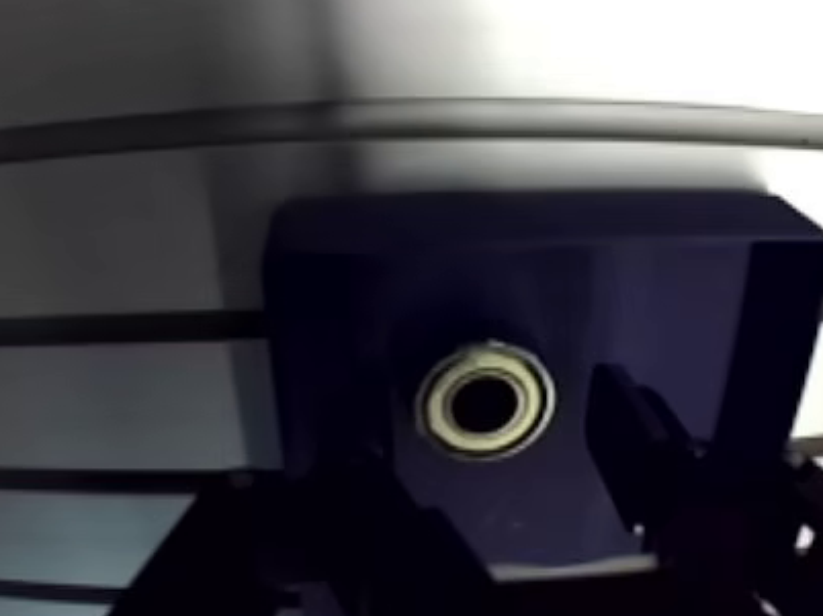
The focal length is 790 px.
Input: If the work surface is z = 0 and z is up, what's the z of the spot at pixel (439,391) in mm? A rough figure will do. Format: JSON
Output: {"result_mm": 21}
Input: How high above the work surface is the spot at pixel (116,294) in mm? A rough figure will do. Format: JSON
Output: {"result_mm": 0}
